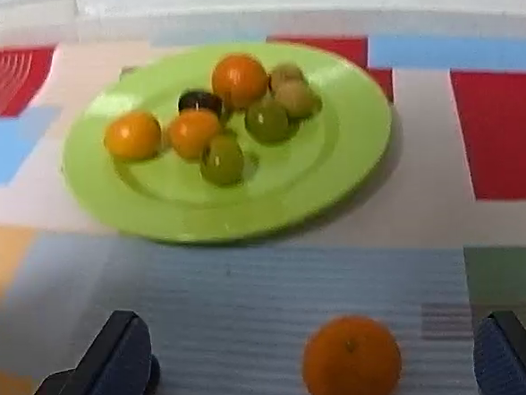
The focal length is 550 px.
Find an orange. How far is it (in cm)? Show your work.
Location: (351, 365)
Edges: (303, 351), (400, 376)
Size in the image = √((400 - 303)² + (376 - 351)²) = 100 px
Real size ≈ 4.1 cm
Depth = focal length × real size / size in the image = 550 × 4.1 / 100 = 22.6 cm
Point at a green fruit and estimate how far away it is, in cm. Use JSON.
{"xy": [267, 119], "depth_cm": 35.7}
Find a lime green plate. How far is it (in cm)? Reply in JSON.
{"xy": [162, 200], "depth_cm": 32.2}
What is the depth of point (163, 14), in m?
0.47
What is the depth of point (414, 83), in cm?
42.7
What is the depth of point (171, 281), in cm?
28.3
